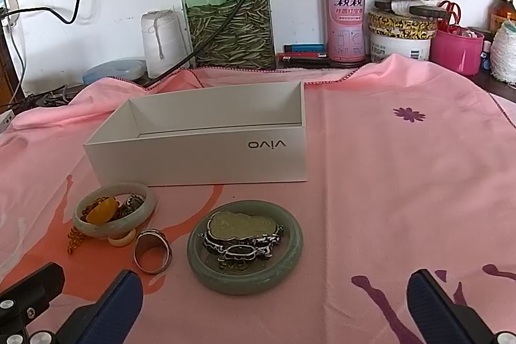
> For someone facing the lens head-on, which arm, left or right, could reach the pink pen can at (344, 4) without crossing their body?
Left
> Is the horizontal gap from the pink pen can at (344, 4) to the right edge bigger than half the image width?
No
